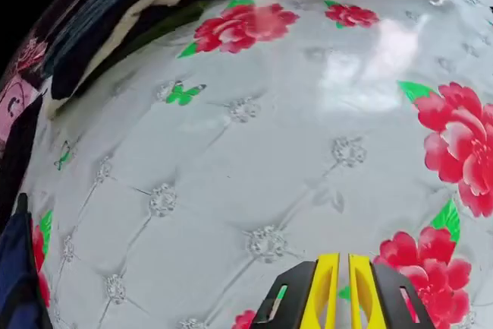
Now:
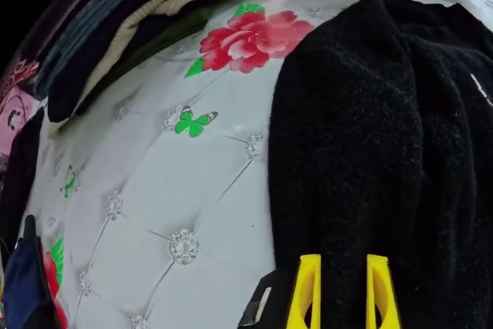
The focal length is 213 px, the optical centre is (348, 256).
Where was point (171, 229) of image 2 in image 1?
[152, 185]
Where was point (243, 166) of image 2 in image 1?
[225, 127]
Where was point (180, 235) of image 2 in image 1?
[161, 189]
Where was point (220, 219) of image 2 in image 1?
[199, 173]
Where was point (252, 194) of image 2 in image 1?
[230, 150]
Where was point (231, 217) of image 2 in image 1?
[210, 171]
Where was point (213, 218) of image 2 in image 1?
[193, 172]
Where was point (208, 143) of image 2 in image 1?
[196, 110]
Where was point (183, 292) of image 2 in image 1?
[159, 246]
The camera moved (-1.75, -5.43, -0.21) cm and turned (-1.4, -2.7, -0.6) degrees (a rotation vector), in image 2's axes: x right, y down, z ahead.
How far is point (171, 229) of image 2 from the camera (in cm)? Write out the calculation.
Match in image 1: (152, 185)
Lens distortion: too large to triangulate
Depth by eye ≈ 17.3 cm
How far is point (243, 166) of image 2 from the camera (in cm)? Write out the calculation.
Match in image 1: (225, 127)
Lens distortion: too large to triangulate
Depth by eye ≈ 18.3 cm
